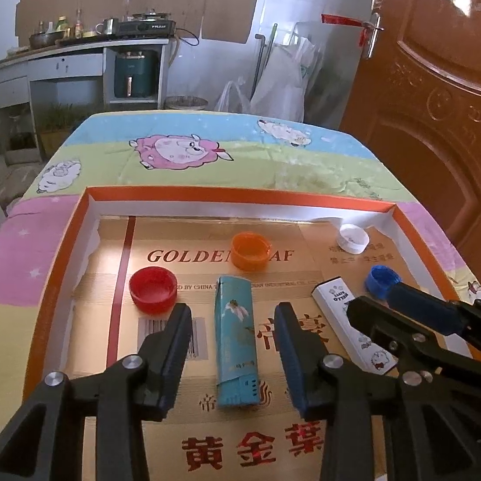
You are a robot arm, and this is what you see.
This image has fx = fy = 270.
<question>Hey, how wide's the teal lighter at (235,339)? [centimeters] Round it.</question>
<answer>Best guess: 2 centimeters.</answer>
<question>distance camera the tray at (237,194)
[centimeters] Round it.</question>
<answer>Looks like 22 centimeters.</answer>
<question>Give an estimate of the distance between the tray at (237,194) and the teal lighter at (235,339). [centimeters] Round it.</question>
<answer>12 centimeters or so.</answer>
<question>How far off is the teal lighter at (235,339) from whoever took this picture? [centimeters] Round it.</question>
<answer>Around 14 centimeters.</answer>
